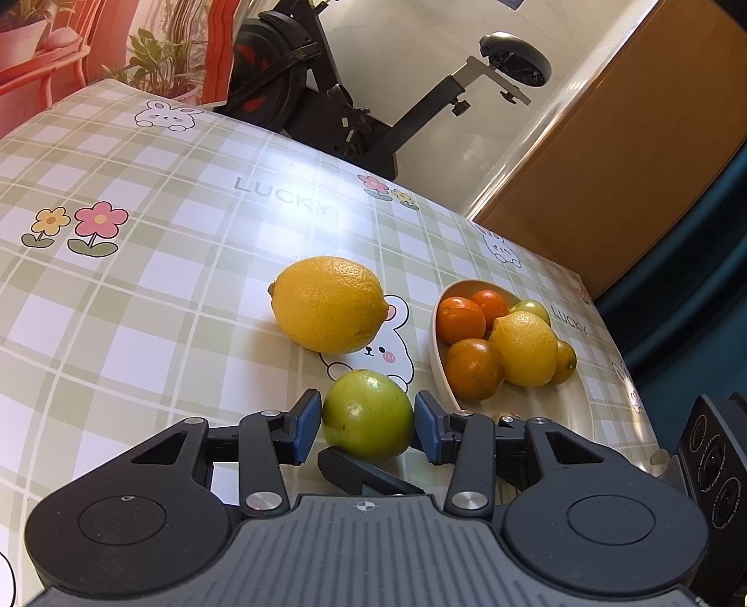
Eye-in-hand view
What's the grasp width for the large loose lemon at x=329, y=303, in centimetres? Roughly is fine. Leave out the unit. 6
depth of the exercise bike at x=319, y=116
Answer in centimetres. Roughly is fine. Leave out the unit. 93
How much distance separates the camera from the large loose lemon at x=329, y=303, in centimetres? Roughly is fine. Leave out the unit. 17
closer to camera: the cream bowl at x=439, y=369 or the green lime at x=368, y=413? green lime
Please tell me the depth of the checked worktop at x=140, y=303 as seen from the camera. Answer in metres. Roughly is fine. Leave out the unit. 0.16
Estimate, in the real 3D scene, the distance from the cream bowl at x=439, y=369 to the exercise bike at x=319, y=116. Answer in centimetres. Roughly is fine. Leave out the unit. 98
